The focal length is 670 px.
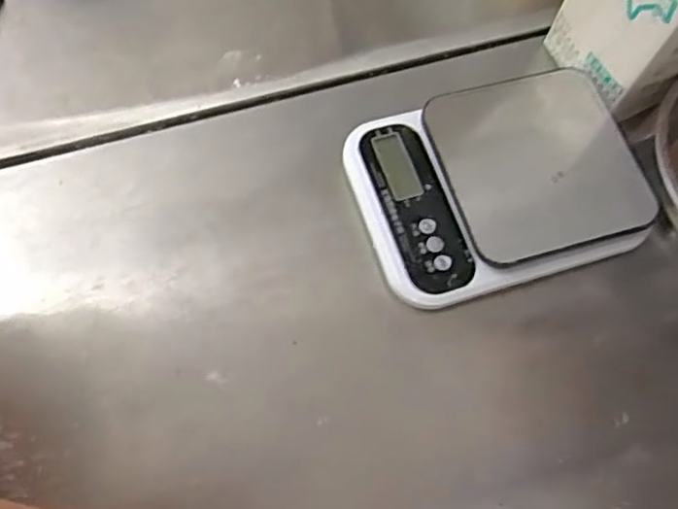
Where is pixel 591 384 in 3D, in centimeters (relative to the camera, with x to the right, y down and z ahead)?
(17.2, 8.9, 46.0)

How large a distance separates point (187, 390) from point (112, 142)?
0.641 ft

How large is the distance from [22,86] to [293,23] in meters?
0.216

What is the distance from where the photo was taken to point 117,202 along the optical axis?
1.585 ft

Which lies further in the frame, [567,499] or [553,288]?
[553,288]

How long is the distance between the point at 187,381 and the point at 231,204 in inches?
5.06

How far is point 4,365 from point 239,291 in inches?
6.12

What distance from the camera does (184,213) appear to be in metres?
0.481

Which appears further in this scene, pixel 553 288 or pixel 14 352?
pixel 553 288

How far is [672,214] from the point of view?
1.663 feet

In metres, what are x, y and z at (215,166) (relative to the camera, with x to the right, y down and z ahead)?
(-0.091, -0.065, 0.496)

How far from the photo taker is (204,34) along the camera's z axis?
0.543 meters

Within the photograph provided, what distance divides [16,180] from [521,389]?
38.5cm

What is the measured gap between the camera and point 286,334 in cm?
45.2

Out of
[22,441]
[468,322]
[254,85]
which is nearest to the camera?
[22,441]

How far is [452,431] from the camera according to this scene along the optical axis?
0.439 m

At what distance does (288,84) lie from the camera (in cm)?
52.5

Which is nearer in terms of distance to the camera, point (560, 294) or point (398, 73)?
point (560, 294)

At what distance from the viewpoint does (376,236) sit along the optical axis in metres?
0.468

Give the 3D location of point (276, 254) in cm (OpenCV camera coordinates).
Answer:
(-4.4, 0.0, 46.8)

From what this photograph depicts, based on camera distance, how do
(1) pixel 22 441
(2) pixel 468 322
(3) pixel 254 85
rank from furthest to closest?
(3) pixel 254 85, (2) pixel 468 322, (1) pixel 22 441

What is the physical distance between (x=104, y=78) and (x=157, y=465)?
0.958ft

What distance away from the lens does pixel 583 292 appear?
489 mm
